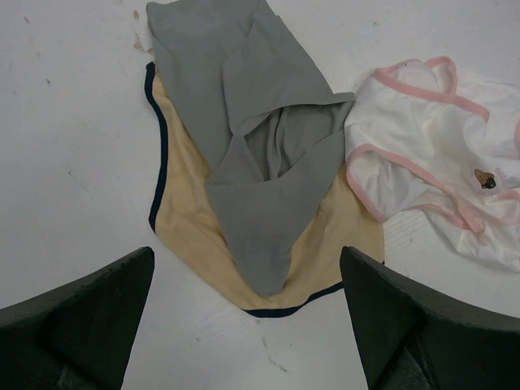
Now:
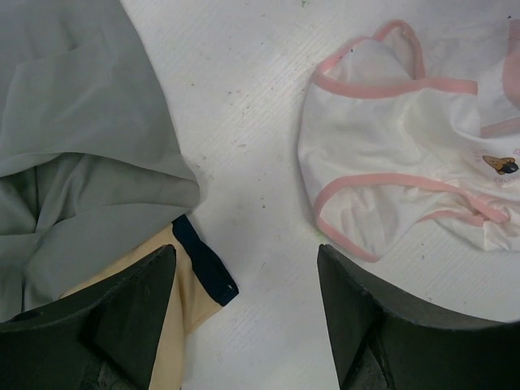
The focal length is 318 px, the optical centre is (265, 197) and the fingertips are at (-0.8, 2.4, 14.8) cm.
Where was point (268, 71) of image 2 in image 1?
[335, 63]
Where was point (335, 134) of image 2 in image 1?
[376, 114]
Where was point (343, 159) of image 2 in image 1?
[376, 135]
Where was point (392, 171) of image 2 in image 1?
[408, 157]
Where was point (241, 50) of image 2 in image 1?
[319, 43]
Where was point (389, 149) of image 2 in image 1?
[412, 137]
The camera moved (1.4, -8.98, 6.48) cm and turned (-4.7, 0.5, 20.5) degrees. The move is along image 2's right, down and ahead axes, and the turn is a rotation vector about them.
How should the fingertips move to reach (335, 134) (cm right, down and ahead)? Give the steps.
Same point in image 1: (376, 114)
Lens distortion: small
Corrected for the turn = (376, 114) rotated by (4.7, -0.5, -20.5) degrees = (334, 52)
Disparity in y = 52 − 134 = -82 px
Pixels from centre = 52 − 197 = -145 px
Depth = (focal length × move down − pixels from centre × move ahead) ÷ disparity = (318 × (-8.98) − (-145) × 6.48) ÷ (-82) = (-2855.64 − (-939.6)) ÷ (-82) = -1916.04 ÷ (-82) = 23.4 cm
Right of the camera = (x − centre x) × depth ÷ focal length = (335 − 265) × 23.4 ÷ 318 = 5.2 cm
Down from the camera = (y − centre y) × depth ÷ focal length = (134 − 197) × 23.4 ÷ 318 = -4.6 cm
From the fingertips = (right, down, depth) − fingertips = (5.2, -4.6, 23.4) − (-0.8, 2.4, 14.8) = (6.0, -7.0, 8.6) cm
Would the fingertips close on that exact spot? no
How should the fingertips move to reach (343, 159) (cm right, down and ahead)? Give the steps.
Same point in image 1: (376, 135)
Lens distortion: small
Corrected for the turn = (376, 135) rotated by (4.7, -0.5, -20.5) degrees = (342, 73)
Disparity in y = 73 − 159 = -86 px
Pixels from centre = 73 − 197 = -124 px
Depth = (focal length × move down − pixels from centre × move ahead) ÷ disparity = (318 × (-8.98) − (-124) × 6.48) ÷ (-86) = (-2855.64 − (-803.52)) ÷ (-86) = -2052.12 ÷ (-86) = 23.9 cm
Right of the camera = (x − centre x) × depth ÷ focal length = (343 − 265) × 23.9 ÷ 318 = 5.9 cm
Down from the camera = (y − centre y) × depth ÷ focal length = (159 − 197) × 23.9 ÷ 318 = -2.9 cm
From the fingertips = (right, down, depth) − fingertips = (5.9, -2.9, 23.9) − (-0.8, 2.4, 14.8) = (6.7, -5.3, 9.1) cm
Would the fingertips close on that exact spot? no
